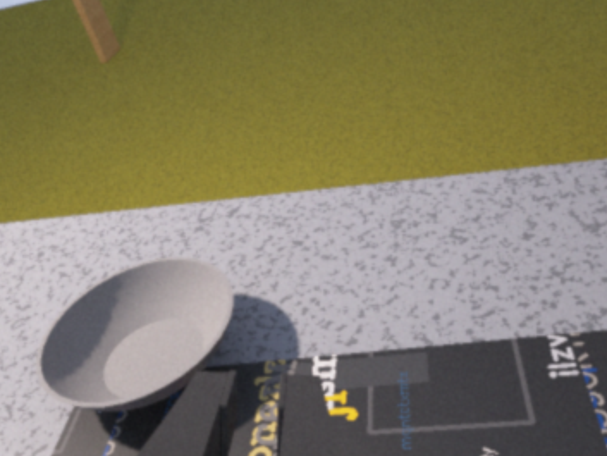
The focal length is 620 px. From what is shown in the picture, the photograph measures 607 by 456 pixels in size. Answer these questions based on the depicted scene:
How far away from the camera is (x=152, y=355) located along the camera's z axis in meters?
0.403

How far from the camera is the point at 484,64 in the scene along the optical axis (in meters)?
2.057

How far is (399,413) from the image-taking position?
0.326 metres

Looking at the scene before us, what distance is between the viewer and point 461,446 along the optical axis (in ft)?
0.989

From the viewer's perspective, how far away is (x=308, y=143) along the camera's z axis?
1.911 metres

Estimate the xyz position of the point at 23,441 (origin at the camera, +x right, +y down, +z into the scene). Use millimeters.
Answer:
(-175, 133, 377)

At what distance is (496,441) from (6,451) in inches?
11.40

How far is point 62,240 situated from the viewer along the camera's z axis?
1.866 ft

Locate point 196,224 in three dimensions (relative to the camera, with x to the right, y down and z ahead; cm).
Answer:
(-9.2, -0.3, 53.4)

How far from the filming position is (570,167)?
18.52 inches

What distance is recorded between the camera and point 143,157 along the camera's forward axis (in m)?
2.124
